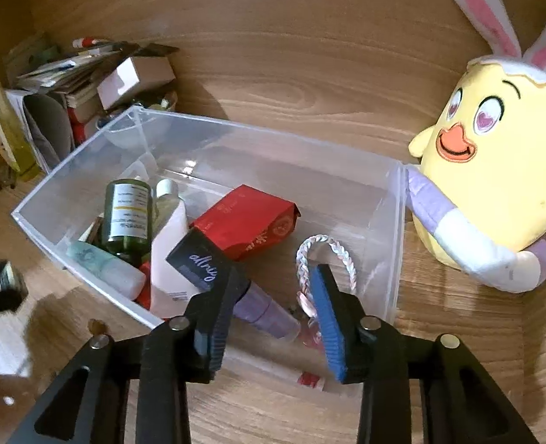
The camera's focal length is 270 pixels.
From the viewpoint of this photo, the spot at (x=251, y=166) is 9.1in away.
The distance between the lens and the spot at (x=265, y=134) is 7.9in.
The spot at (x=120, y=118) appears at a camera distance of 8.6in.
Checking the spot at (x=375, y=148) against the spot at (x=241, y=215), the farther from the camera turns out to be the spot at (x=375, y=148).
